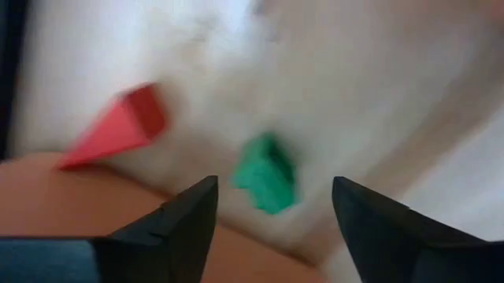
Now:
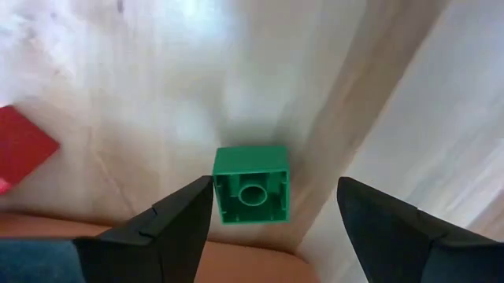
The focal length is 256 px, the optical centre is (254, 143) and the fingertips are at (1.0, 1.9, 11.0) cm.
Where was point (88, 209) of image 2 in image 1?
[161, 182]
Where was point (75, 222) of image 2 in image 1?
[145, 191]
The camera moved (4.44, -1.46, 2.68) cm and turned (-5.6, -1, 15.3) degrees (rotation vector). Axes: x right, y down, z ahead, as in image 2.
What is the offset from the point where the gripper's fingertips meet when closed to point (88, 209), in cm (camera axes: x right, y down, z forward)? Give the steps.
Match in image 1: (161, 182)
Lens distortion: small
Without the rotation = (161, 182) rotated by (5.6, 1, -15.3) degrees = (177, 179)
Parallax in x = 177 - 88 = 89 px
Pixels from centre = 177 - 254 = -77 px
Depth = (focal length * move right - pixels from centre * move ahead) / parallax = (256 * 4.44 - (-77) * 2.68) / 89 = (1136.64 - (-206.36)) / 89 = 1343 / 89 = 15.1 cm
Right of the camera ~ -9.9 cm
Down from the camera ~ 4.0 cm
From the fingertips = (right, down, depth) - fingertips = (-9.9, 4.0, 15.1) - (1.0, 1.9, 11.0) = (-10.9, 2.1, 4.1) cm
Would the fingertips close on that exact spot? no
